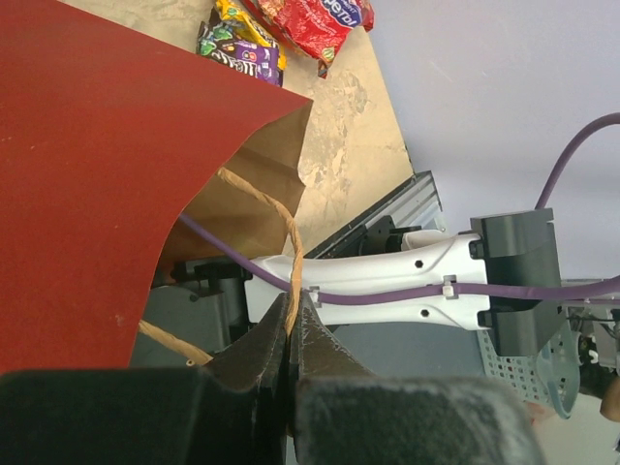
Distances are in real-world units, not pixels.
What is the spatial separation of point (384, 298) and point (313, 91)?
460mm

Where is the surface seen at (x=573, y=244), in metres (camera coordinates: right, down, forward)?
(0.497, 0.017, 0.715)

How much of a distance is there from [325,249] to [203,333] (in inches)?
15.68

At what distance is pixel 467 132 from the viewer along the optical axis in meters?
0.75

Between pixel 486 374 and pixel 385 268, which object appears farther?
pixel 486 374

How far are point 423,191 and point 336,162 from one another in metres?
0.27

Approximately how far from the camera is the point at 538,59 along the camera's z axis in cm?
62.0

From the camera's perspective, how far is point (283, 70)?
0.56m

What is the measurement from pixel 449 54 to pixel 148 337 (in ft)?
2.40

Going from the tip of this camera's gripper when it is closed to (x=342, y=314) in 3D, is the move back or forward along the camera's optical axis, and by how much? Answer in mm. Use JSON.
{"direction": "forward", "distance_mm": 126}

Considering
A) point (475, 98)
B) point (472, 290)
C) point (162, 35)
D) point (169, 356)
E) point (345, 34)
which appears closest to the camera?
point (169, 356)

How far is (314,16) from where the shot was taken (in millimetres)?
539

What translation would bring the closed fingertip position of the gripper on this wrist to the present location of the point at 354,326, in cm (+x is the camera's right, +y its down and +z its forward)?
(7.5, 13.0, 49.2)

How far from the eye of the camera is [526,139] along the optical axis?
2.256 feet

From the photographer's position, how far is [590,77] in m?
0.58

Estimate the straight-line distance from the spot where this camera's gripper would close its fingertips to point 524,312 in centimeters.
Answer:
16.9

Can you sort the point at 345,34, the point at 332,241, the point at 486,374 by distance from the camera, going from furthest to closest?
the point at 486,374 > the point at 332,241 > the point at 345,34

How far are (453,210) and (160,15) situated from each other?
679mm

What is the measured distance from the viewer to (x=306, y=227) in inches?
23.22

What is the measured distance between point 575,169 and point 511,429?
30.64 inches

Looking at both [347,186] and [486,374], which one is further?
[486,374]

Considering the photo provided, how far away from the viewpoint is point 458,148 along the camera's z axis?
0.78 m

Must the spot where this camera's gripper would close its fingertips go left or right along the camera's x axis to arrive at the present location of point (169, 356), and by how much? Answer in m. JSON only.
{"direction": "left", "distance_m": 0.073}

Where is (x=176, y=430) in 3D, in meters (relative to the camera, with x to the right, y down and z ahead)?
(-0.011, 0.016, 0.030)

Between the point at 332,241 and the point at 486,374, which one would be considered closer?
the point at 332,241

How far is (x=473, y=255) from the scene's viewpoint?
0.25 meters

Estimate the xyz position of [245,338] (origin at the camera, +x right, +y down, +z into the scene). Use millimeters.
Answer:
(-18, 26, 96)
